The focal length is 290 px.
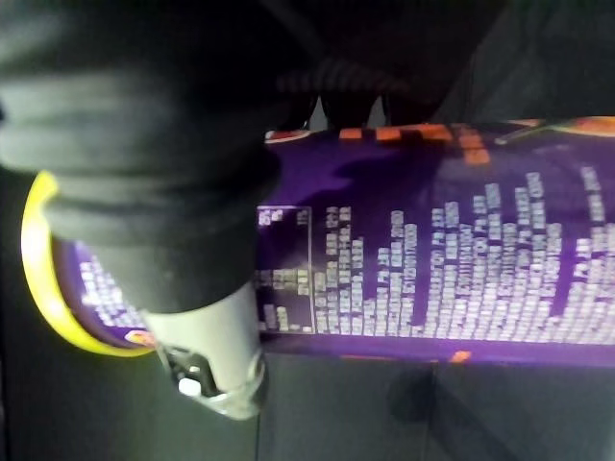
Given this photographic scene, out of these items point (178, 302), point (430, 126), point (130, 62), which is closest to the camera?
point (130, 62)

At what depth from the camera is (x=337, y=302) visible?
0.256 ft

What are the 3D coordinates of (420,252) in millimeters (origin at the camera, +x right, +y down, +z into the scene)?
(30, 3, 72)

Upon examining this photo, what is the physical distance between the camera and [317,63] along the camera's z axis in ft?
0.21

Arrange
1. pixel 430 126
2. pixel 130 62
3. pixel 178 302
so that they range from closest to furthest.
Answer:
pixel 130 62 < pixel 178 302 < pixel 430 126

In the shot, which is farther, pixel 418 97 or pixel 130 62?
pixel 418 97

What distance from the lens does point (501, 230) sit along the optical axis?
0.227ft

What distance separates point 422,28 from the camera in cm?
6.1

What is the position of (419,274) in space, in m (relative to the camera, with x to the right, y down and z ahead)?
(0.030, 0.008, 0.073)

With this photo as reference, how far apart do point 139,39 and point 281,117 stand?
2.7 centimetres

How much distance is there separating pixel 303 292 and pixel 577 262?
66mm

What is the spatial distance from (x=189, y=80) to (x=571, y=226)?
0.09 m

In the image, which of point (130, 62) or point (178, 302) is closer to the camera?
point (130, 62)

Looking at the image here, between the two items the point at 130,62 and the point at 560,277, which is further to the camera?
the point at 560,277

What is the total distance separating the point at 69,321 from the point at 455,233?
11.6cm

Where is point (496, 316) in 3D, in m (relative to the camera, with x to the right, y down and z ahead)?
(0.051, 0.020, 0.076)

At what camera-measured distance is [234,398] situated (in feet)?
0.26

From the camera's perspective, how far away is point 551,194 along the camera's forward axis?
68 millimetres

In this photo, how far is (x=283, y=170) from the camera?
7.9 centimetres

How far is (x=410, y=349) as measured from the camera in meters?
0.08

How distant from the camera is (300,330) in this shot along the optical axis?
0.08m

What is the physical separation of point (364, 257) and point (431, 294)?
0.02 metres

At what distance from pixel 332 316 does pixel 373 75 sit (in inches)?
2.45
